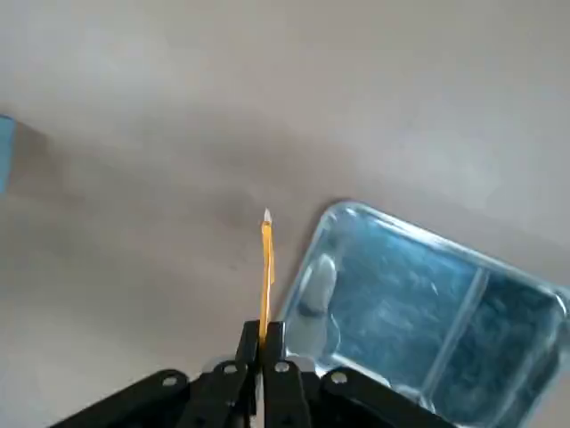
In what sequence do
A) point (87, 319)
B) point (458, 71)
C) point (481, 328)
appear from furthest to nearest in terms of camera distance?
point (87, 319), point (481, 328), point (458, 71)

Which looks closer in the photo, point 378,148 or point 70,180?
point 378,148

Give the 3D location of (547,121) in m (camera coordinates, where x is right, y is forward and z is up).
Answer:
(0.235, 0.307, 0.084)

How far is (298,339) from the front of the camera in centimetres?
37.6

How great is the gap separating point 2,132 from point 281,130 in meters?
0.30

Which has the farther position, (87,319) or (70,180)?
(87,319)

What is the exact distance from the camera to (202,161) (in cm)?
35.6

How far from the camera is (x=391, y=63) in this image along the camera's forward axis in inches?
12.45

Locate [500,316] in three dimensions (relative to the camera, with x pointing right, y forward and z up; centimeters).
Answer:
(21.4, 34.2, -10.1)

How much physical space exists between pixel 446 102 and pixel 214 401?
0.32m

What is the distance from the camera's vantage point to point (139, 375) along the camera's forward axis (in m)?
0.41

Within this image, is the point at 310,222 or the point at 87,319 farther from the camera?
the point at 87,319

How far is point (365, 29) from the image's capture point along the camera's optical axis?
1.030 ft

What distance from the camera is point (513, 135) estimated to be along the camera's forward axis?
12.33 inches

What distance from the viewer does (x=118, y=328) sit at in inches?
15.99

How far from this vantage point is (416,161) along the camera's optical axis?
32.8 cm

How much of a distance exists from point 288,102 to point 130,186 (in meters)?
0.19

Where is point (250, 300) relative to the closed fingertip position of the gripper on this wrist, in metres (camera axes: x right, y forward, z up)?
(-0.030, 0.220, -0.039)

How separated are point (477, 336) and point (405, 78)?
0.27 metres

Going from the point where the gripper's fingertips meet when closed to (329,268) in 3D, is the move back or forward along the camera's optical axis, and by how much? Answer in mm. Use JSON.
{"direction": "forward", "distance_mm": 200}

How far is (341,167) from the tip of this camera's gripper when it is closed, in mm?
218

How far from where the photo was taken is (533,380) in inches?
13.69

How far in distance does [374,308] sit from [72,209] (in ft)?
1.15

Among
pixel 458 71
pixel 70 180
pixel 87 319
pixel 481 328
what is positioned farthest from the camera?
pixel 87 319

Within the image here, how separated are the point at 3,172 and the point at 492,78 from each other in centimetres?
51.6

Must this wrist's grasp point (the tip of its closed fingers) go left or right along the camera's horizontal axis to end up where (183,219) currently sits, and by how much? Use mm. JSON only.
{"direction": "left", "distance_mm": 102}

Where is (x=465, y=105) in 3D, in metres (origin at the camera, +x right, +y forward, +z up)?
(0.164, 0.314, 0.101)
